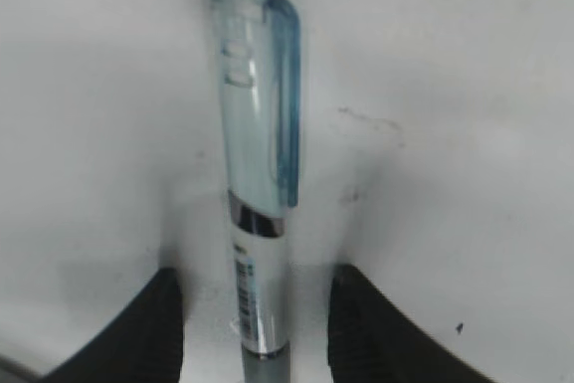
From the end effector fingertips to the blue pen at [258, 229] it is 2.6 cm.
